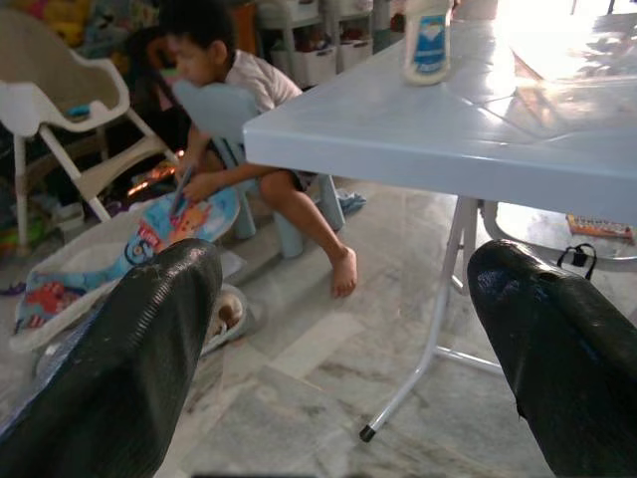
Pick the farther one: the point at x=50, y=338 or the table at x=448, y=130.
point at x=50, y=338
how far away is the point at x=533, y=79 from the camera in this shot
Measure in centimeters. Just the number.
49.8
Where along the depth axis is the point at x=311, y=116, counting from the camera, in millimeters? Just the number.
490
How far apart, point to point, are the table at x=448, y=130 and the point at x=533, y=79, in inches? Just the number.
7.4
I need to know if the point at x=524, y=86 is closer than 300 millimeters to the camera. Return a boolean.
false
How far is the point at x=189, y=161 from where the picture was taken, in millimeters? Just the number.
1236
